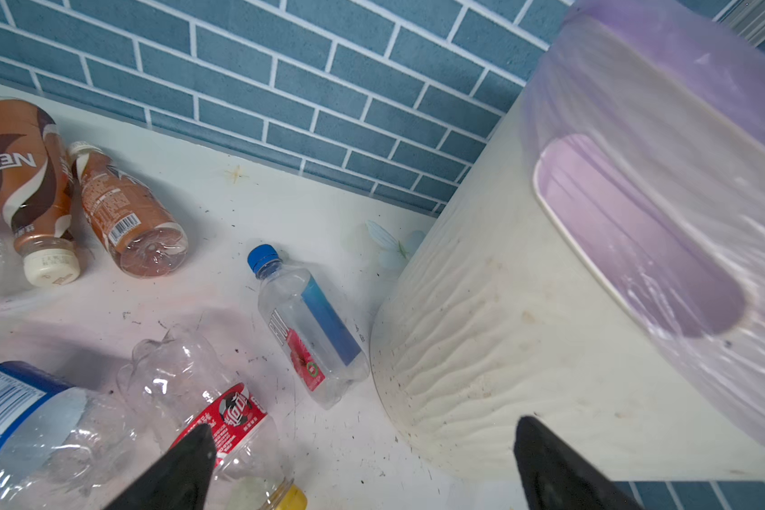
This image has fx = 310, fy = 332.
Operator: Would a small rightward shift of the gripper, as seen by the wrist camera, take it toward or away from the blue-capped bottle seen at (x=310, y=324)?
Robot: away from
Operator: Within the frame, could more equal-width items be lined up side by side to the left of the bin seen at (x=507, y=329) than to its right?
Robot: yes
